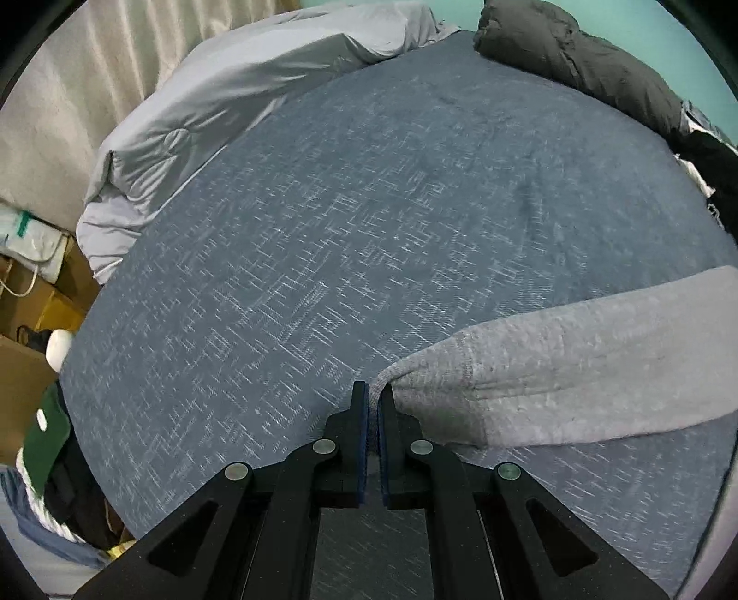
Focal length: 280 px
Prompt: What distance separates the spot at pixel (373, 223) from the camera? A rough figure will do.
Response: 23 cm

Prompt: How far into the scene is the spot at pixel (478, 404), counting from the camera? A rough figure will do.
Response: 14 cm

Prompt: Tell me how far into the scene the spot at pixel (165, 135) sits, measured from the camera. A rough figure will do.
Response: 26 cm

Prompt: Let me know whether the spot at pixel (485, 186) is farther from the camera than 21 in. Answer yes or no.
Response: No

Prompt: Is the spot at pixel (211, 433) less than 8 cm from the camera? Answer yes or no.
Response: No

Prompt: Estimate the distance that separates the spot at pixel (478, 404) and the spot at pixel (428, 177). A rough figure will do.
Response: 21 cm

